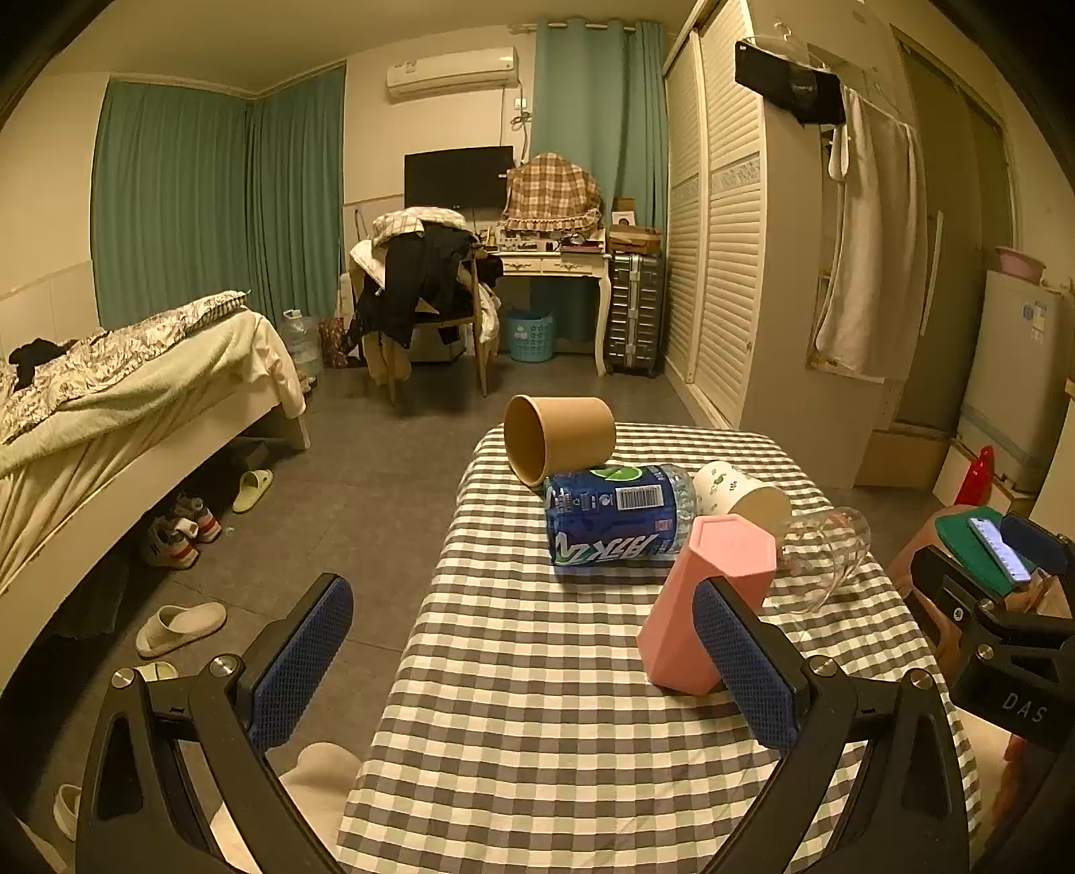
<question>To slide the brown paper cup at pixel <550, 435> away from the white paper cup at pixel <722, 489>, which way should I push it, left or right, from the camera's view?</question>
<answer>left</answer>
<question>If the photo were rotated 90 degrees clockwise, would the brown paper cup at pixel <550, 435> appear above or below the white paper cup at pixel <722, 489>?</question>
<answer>above</answer>
